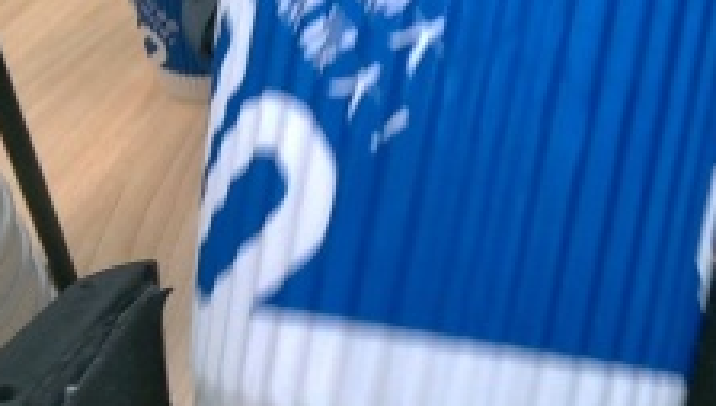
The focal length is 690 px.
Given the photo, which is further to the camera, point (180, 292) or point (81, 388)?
point (180, 292)

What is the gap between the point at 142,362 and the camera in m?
0.085

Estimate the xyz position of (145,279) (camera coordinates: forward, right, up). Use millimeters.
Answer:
(92, -29, -10)

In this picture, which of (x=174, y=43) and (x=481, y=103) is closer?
(x=481, y=103)

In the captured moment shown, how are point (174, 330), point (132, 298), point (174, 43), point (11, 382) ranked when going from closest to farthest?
point (11, 382)
point (132, 298)
point (174, 330)
point (174, 43)

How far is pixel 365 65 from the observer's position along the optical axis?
0.076m

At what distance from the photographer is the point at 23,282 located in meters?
0.175

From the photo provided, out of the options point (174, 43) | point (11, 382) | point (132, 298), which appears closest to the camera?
point (11, 382)

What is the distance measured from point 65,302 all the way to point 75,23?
34.6 centimetres

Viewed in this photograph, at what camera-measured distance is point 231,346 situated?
8.3 cm

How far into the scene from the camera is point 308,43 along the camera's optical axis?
3.05 inches

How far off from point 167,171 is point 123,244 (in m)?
0.046

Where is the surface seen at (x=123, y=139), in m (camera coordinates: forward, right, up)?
(0.314, -0.107, 0.029)

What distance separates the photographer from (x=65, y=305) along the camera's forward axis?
0.274 ft

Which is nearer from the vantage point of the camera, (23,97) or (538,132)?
(538,132)

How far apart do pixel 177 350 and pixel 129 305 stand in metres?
0.155

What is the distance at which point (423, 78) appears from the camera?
7.5 centimetres

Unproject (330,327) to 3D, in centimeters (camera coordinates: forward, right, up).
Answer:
(7.8, -0.3, -1.4)

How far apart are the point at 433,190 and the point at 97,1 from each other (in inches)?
15.24

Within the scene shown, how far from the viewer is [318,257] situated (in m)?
0.079

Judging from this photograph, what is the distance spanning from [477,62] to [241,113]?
2.8cm

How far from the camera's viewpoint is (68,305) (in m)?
0.083

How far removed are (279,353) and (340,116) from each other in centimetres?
2.8
